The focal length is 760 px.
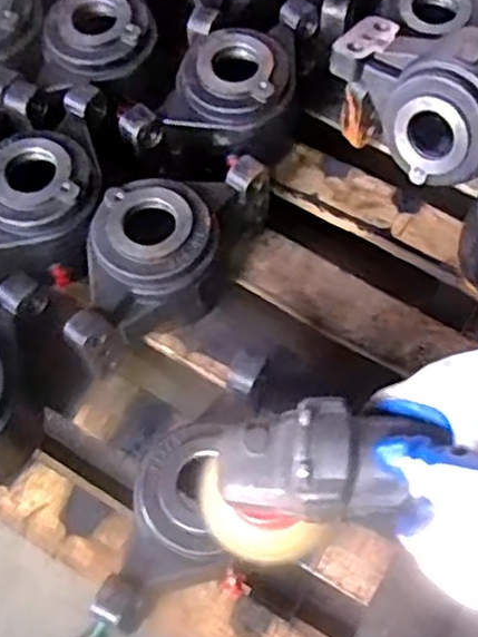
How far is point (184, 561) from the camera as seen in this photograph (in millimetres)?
552

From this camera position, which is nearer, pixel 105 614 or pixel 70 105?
pixel 105 614

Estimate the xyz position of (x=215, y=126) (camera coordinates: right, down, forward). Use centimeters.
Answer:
(-2.1, -17.8, 73.1)

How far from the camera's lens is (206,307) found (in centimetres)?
69.3

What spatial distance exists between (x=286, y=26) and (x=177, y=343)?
0.332 meters

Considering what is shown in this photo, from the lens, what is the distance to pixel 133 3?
77.4cm

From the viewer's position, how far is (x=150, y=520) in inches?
21.52

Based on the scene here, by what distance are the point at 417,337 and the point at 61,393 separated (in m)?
0.330

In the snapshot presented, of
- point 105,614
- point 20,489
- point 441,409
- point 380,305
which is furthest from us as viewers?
point 380,305

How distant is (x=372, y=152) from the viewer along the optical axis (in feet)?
2.642

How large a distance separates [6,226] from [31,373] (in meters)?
0.129

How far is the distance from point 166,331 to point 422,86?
31.3 centimetres

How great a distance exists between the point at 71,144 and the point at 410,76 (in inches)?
11.98

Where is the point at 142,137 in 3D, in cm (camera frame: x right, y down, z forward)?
(-8.8, -16.4, 71.9)

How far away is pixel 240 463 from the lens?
46.8cm

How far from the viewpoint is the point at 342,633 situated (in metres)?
0.680

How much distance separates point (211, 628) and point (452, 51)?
1.729ft

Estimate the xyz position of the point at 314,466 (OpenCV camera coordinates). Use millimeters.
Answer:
(43, 85, 428)

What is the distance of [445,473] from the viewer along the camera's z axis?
38.4 centimetres

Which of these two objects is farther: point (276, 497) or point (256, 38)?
point (256, 38)

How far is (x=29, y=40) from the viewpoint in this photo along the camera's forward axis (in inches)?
30.42

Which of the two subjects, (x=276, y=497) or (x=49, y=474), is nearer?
(x=276, y=497)

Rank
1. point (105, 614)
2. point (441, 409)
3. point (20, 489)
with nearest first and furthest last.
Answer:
point (441, 409) → point (105, 614) → point (20, 489)
